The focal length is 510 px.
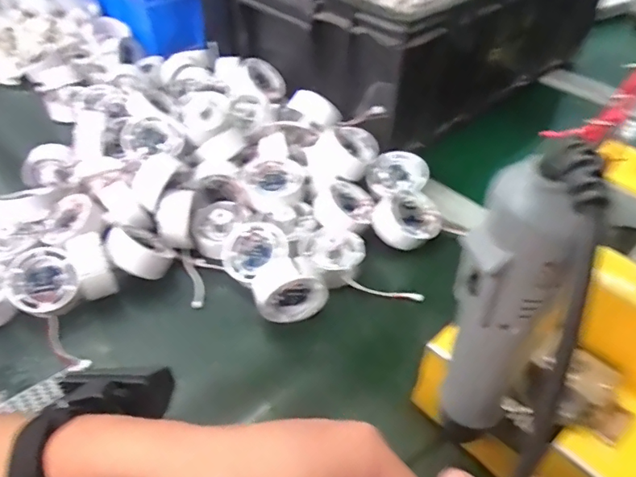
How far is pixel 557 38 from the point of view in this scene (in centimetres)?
70.8

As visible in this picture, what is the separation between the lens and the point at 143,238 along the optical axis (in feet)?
1.487

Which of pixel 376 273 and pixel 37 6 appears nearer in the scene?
pixel 376 273

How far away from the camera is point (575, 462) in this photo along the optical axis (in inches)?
10.74

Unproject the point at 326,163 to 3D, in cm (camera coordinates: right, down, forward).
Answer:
(0.8, -7.4, 49.9)

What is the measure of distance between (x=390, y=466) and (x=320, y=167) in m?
0.329

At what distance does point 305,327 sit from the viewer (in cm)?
41.7

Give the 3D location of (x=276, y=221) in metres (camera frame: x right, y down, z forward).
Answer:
(-0.040, -0.016, 0.474)

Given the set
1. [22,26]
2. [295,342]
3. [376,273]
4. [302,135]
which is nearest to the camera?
[295,342]

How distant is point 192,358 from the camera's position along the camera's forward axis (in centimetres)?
41.0

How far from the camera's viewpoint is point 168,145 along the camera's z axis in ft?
1.621

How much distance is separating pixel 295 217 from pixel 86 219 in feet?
0.631

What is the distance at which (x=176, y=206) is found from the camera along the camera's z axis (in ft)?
1.466

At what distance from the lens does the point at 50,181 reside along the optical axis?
0.505 metres

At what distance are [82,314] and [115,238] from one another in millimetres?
70

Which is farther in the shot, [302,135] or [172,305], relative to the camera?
[302,135]

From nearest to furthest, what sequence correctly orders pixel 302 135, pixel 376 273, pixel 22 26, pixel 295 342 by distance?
1. pixel 295 342
2. pixel 376 273
3. pixel 302 135
4. pixel 22 26

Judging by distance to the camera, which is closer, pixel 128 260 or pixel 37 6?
pixel 128 260

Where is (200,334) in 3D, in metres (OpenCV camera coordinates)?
(-0.099, 0.081, 0.421)

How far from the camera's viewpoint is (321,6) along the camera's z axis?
1.692 ft

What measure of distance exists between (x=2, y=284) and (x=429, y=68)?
1.475 ft

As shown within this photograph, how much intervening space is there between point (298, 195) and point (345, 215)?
0.049 meters

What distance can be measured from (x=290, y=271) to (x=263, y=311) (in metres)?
0.040
